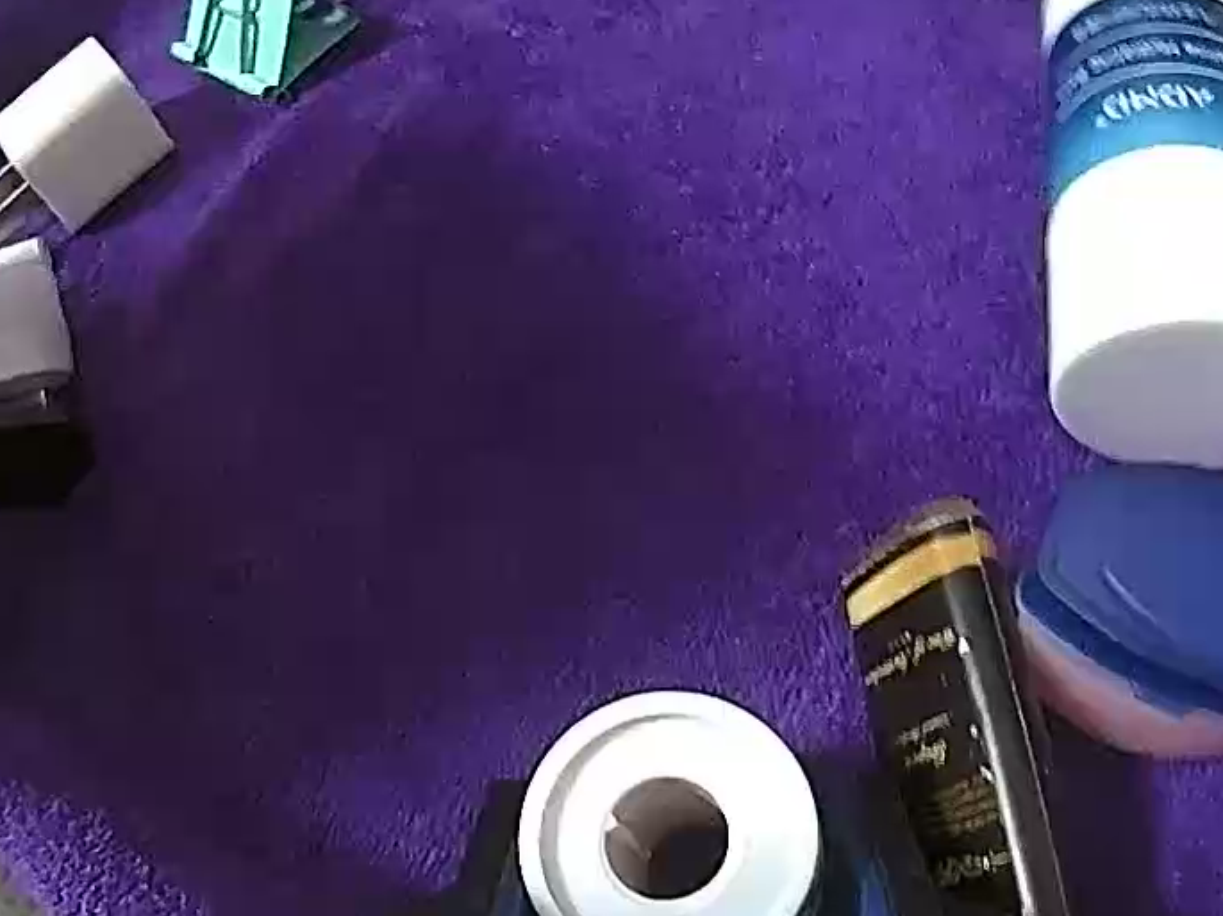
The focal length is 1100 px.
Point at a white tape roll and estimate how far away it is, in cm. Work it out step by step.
Location: (665, 818)
Endpoints: (518, 839), (818, 839)
Size in pixels = 818 − 518 = 300 px
Actual size ≈ 2.8 cm
Depth = focal length × actual size ÷ size in pixels = 1100 × 2.8 ÷ 300 = 10.3 cm
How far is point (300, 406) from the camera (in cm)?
16.3
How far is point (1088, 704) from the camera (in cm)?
11.4
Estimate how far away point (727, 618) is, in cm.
13.8
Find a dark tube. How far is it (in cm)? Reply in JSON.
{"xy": [932, 632], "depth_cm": 11.7}
